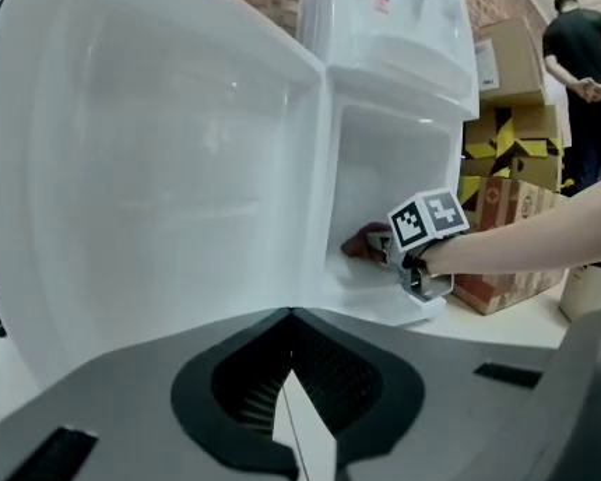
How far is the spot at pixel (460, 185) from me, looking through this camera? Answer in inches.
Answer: 18.1in
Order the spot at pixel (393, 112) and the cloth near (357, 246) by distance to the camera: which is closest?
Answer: The spot at pixel (393, 112)
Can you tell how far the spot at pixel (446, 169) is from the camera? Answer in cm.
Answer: 33.0cm
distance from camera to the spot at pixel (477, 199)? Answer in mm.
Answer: 415mm
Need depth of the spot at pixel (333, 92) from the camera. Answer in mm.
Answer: 221mm
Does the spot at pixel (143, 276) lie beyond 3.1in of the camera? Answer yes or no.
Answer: Yes
